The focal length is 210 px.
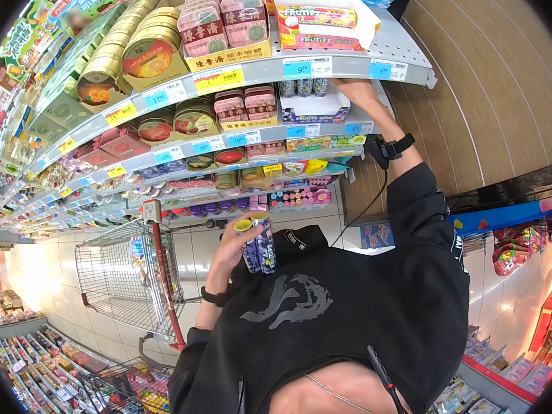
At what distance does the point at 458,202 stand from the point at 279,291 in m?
0.632

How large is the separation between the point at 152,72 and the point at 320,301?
461 millimetres

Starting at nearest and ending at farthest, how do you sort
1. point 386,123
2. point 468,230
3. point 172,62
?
point 172,62 → point 386,123 → point 468,230

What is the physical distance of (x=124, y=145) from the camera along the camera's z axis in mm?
411

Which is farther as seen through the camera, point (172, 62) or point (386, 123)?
point (386, 123)

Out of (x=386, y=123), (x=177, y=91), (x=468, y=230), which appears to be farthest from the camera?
(x=468, y=230)

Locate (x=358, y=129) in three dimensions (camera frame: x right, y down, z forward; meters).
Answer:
(0.207, -0.197, 0.479)

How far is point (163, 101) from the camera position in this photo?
301mm

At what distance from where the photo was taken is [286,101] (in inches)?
18.50

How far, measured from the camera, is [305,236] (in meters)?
0.565

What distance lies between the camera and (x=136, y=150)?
1.514 feet

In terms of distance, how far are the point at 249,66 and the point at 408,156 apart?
322 mm

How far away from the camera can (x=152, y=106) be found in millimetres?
303

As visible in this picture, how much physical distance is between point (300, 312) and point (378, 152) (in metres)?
0.342

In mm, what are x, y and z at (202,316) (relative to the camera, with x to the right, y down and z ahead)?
(-170, 251, 417)

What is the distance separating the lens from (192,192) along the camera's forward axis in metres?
1.019

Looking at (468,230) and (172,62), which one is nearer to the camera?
(172,62)

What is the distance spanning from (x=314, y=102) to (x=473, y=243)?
74.7 centimetres

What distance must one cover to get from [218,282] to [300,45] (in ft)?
1.585

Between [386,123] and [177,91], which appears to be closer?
[177,91]

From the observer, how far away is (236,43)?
0.819 feet

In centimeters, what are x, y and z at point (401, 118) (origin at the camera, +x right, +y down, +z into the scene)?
(45.4, -32.0, 61.6)

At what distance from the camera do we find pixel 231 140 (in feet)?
1.595
